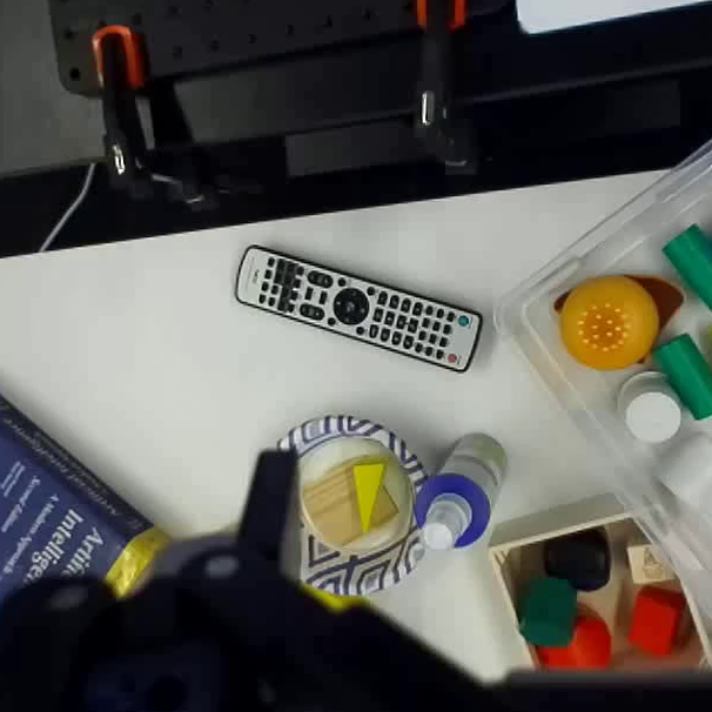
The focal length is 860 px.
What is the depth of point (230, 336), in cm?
73.6
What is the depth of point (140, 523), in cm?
76.2
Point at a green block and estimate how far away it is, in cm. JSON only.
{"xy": [549, 613], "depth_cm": 63.1}
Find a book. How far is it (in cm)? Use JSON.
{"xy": [14, 511], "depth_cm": 75.3}
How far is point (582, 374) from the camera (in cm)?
67.1
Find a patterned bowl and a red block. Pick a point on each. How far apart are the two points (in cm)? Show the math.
Patterned bowl: at (326, 432), depth: about 70.0 cm
Red block: at (658, 620), depth: about 66.3 cm
Offset across the image: about 29.4 cm
Depth offset = 70.0 - 66.3 = 3.7 cm
Straight-line distance = sqrt(offset across the image^2 + depth offset^2) = sqrt(29.4^2 + 3.7^2) = 29.6 cm
